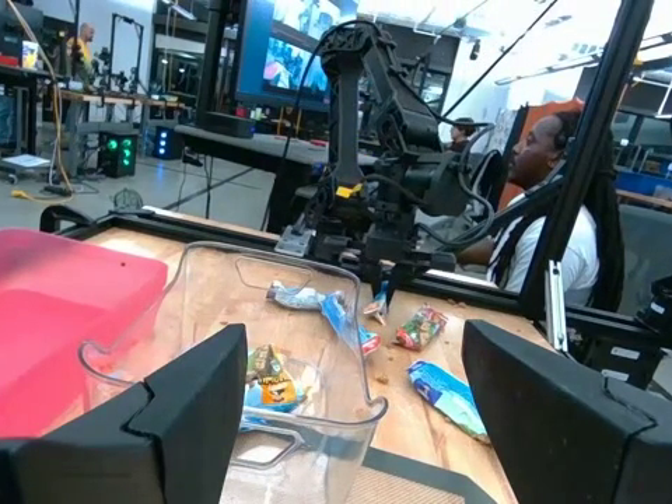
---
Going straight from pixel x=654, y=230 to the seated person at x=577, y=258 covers 0.42 meters.
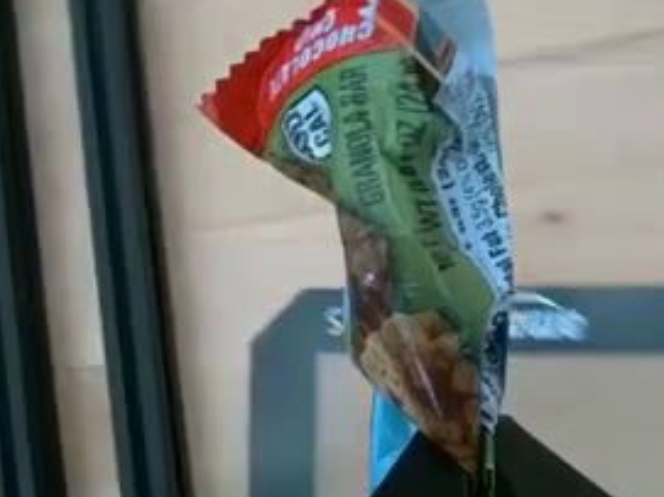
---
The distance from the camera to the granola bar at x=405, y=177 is 0.09 meters.
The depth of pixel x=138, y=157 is 0.30 meters.
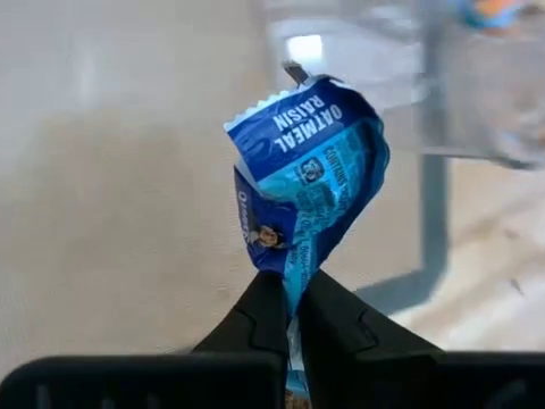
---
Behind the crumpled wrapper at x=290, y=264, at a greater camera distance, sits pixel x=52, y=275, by 0.06 meters.
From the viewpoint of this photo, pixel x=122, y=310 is 0.16 meters away.
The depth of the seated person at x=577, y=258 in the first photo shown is 1.22 meters.
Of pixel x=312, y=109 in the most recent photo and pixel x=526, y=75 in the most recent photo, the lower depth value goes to pixel x=312, y=109 in the most recent photo.
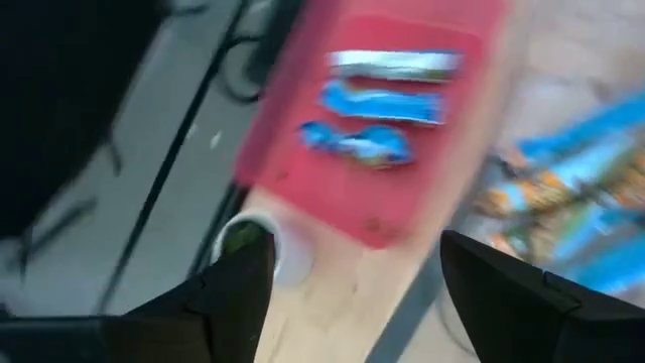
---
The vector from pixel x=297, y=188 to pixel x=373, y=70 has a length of 0.15 meters.
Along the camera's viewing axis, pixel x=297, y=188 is 0.37 meters out.
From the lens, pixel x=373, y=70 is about 0.33 meters away.
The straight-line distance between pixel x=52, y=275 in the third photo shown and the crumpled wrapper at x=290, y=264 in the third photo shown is 0.11 meters.
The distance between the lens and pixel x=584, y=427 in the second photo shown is 0.26 meters.
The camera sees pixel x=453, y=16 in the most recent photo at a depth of 0.34 meters.
